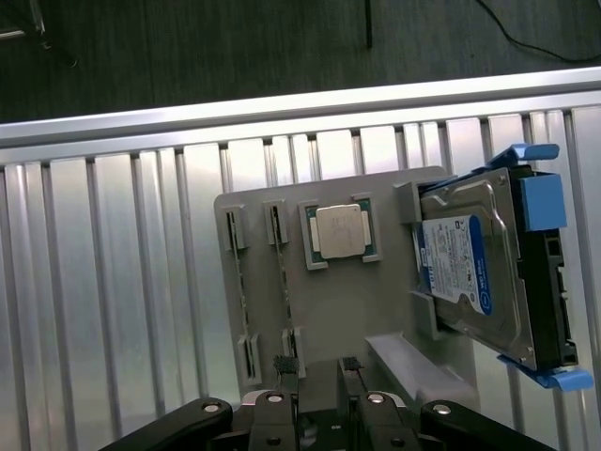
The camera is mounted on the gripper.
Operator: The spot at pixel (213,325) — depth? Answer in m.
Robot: 0.326 metres
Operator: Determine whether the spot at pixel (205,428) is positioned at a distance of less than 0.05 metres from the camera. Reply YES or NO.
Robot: NO
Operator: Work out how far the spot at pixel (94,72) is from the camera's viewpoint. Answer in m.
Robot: 1.176 metres
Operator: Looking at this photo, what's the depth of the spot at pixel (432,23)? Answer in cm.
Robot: 123.6 centimetres
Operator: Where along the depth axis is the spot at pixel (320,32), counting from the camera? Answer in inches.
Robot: 47.7 inches
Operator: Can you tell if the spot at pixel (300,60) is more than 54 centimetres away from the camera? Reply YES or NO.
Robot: YES
